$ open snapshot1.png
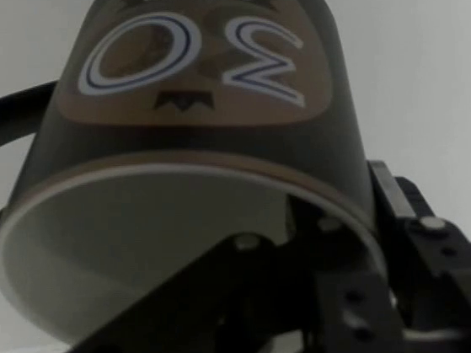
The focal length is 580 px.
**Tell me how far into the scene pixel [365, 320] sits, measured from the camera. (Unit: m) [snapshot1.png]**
Approx. 0.091 meters

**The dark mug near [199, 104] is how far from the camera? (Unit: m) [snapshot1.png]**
Approx. 0.118 meters

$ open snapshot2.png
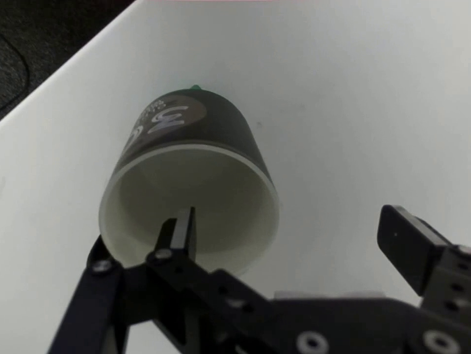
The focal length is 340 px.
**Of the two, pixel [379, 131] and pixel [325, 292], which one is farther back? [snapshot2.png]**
Pixel [325, 292]

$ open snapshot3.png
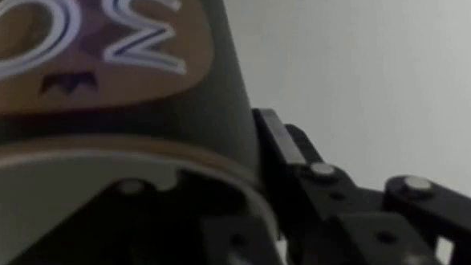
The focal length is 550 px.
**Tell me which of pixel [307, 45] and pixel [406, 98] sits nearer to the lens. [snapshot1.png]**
Pixel [307, 45]

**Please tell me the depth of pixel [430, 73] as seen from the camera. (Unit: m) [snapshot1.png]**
Approx. 0.281 meters

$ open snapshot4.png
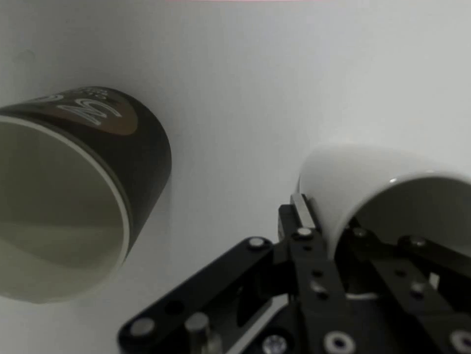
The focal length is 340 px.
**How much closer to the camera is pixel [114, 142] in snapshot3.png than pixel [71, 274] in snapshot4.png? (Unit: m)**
0.070 meters

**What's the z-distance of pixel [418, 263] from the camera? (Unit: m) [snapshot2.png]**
Approx. 0.134 meters

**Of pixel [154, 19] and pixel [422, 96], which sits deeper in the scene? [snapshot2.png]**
Pixel [422, 96]

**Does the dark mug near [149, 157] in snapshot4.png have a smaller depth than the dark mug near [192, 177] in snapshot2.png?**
Yes

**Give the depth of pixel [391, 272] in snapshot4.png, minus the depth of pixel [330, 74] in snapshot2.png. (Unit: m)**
-0.177 meters

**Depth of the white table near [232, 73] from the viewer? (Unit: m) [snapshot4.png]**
Approx. 0.204 meters

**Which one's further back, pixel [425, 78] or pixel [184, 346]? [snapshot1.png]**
Pixel [425, 78]

